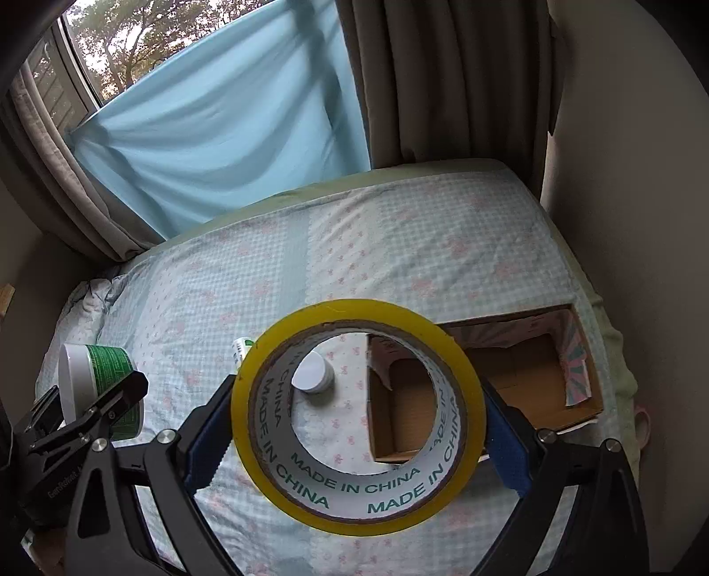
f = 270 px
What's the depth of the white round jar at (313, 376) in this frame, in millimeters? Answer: About 431 mm from the camera.
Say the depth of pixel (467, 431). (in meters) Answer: 0.084 m.
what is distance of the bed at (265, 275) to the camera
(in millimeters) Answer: Roughly 619 mm.
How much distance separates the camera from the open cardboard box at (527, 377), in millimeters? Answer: 364 mm, roughly.
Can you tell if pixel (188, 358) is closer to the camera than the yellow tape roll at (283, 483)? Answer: No.
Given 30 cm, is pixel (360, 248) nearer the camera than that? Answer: No.
